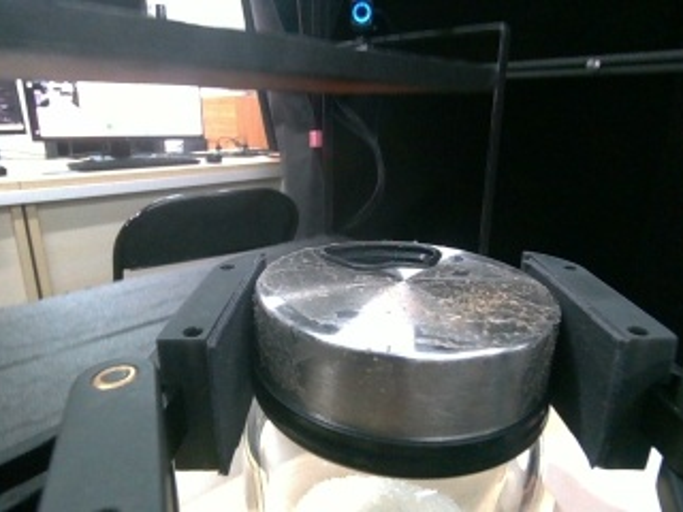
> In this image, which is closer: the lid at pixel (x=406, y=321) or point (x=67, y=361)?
the lid at pixel (x=406, y=321)
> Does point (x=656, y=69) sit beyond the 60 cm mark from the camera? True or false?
true
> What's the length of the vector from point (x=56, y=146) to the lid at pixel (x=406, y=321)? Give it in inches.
approx. 77.3 in
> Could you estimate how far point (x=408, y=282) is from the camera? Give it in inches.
approx. 3.6 in
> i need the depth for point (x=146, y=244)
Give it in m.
approx. 1.034 m
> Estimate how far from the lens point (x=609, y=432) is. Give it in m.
approx. 0.074 m
